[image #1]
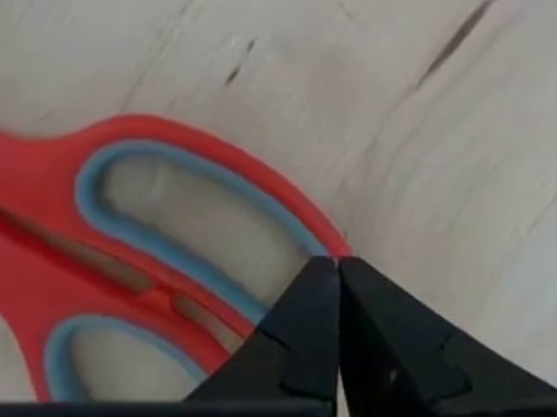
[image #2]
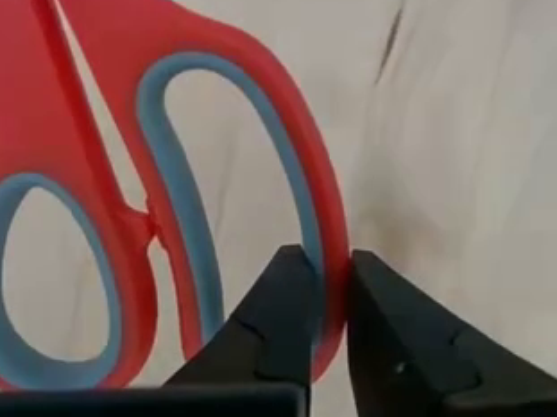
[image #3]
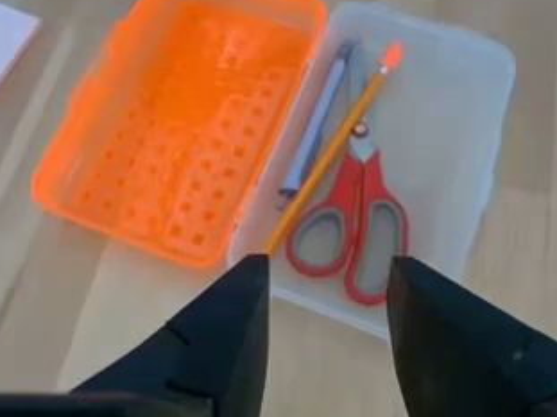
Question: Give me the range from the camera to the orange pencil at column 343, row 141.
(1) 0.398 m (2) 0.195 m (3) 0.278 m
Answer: 1

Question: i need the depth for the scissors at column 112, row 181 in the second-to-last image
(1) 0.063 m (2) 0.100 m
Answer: 2

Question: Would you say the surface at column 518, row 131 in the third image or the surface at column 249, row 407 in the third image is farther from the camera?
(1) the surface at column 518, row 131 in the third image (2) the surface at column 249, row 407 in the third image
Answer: 1

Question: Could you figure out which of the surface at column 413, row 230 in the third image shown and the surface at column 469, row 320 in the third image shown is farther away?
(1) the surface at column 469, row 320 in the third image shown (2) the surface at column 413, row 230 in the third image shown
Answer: 2

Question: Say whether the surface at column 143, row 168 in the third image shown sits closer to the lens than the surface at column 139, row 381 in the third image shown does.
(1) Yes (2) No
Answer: 2

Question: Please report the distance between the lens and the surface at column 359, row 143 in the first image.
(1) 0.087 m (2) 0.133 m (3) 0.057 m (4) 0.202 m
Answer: 2

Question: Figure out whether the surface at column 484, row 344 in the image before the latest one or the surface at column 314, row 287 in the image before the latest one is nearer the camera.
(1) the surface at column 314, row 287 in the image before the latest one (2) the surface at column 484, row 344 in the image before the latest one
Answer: 2

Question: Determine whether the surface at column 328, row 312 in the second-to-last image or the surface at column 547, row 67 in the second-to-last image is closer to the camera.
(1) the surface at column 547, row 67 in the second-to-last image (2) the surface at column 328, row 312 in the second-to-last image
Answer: 2

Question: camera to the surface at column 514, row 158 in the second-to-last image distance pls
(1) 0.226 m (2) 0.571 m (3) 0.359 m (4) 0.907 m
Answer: 1

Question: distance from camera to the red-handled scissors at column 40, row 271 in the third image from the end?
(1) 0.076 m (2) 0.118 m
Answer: 2

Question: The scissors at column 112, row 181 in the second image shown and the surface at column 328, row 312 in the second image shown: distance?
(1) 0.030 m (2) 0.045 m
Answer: 2

